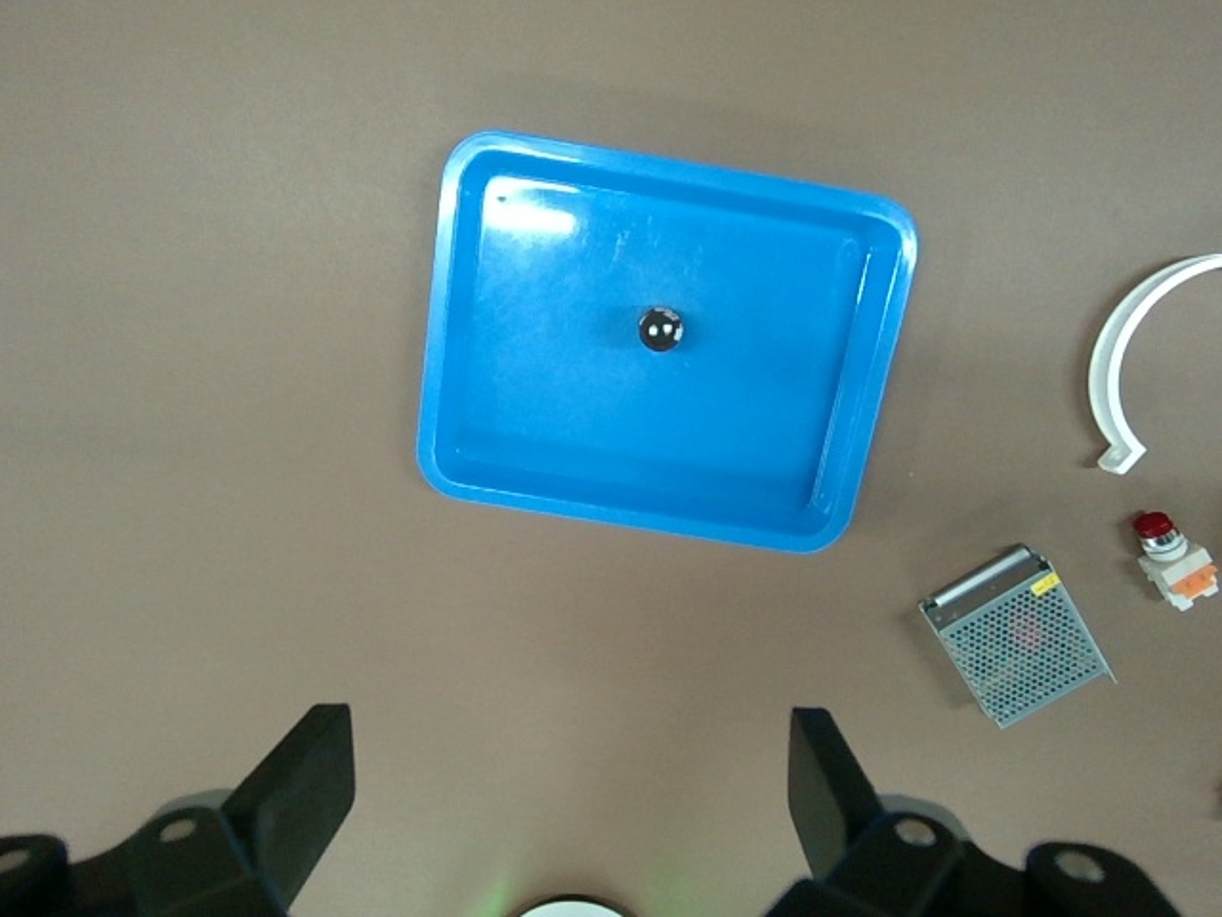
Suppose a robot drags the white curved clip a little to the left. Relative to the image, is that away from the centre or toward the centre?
Toward the centre.
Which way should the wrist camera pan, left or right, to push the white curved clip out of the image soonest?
Left.
